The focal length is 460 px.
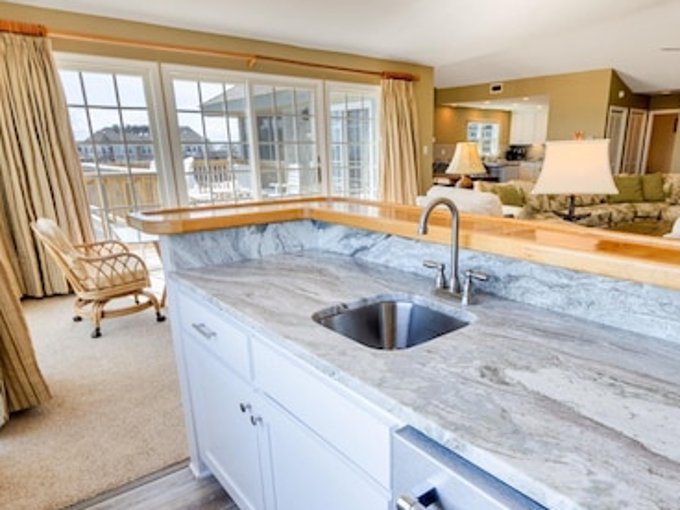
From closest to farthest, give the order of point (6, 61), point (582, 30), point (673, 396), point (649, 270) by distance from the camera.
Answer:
point (673, 396)
point (649, 270)
point (6, 61)
point (582, 30)

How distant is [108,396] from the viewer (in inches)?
99.5

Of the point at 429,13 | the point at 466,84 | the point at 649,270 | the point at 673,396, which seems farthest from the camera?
the point at 466,84

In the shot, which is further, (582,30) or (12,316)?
(582,30)

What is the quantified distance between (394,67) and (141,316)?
15.0 feet

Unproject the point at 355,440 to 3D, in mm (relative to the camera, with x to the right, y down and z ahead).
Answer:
(36, 379, 904)

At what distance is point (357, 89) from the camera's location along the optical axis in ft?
20.0

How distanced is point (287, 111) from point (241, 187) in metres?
1.06

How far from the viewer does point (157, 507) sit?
1.71 meters

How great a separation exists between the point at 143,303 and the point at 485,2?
4345 mm

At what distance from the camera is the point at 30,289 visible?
4.28 meters

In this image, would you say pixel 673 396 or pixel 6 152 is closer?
pixel 673 396

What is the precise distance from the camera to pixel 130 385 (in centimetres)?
264

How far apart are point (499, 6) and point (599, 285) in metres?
4.79

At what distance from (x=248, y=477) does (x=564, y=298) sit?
1.09 metres

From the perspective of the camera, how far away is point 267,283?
4.96ft

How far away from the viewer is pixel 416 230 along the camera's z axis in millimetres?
1452

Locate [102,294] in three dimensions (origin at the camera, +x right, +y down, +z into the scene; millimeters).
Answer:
(-1625, 298, 3364)

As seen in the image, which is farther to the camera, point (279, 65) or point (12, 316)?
point (279, 65)

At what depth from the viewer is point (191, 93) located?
4.91 meters

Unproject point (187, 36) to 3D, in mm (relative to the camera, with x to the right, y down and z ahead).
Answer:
(-1423, -2072, 4766)

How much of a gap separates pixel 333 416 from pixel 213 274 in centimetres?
85

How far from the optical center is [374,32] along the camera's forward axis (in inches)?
207
